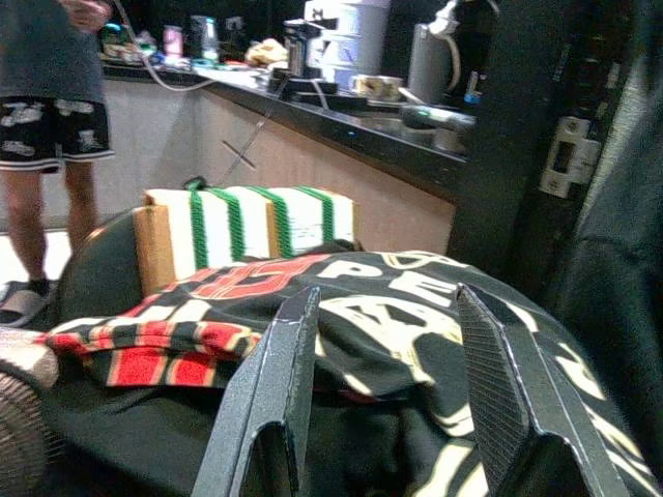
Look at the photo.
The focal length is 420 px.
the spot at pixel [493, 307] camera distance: 10 cm
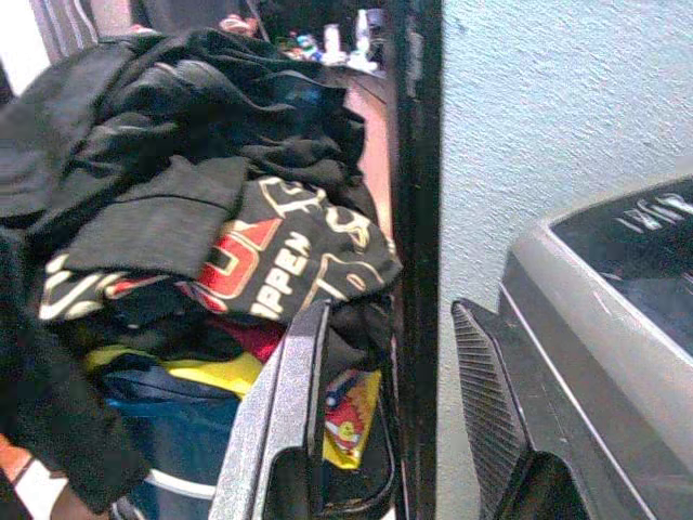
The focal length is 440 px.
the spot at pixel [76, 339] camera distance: 29 cm
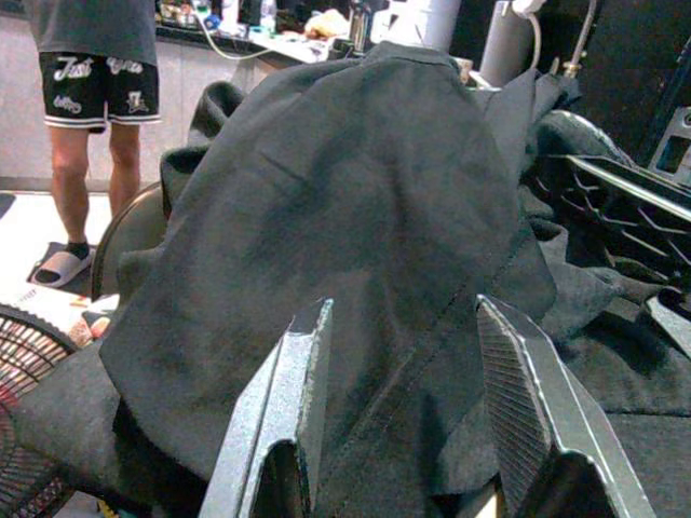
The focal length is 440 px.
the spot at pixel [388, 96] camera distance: 17 cm
